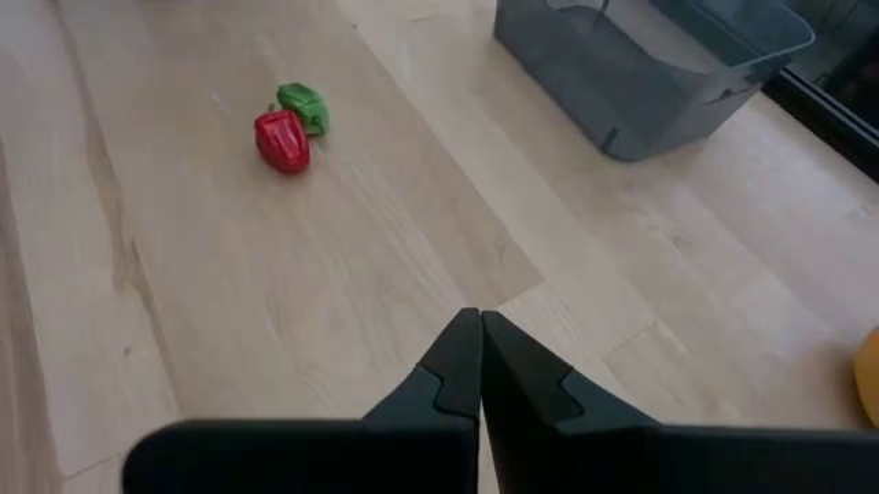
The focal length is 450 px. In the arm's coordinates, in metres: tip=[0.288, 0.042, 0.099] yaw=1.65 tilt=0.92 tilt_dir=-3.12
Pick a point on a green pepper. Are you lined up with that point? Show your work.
Green pepper: at (300, 100)
Where the gripper would land, going straight down: (446, 417)
Error right in the image ≈ -0.091 m
Error up in the image ≈ 0.177 m
Image right, in the arm's axes = (cos(yaw), sin(yaw)) = (cos(1.65), sin(1.65)) = (-0.079, 0.997)
Image up, in the arm's axes = (-sin(yaw), cos(yaw)) = (-0.997, -0.079)
Move = error right · image right + error up · image up = -0.091 · (-0.079, 0.997) + 0.177 · (-0.997, -0.079) = (-0.169, -0.105) m
Target = tip + move = (0.288, 0.042) + (-0.169, -0.105) = (0.119, -0.063) m
Distance to move = √((-0.169)² + (-0.105)²) = 0.199 m
Lined up (within 0.02 m)? 0.199 ≥ 0.02, so no
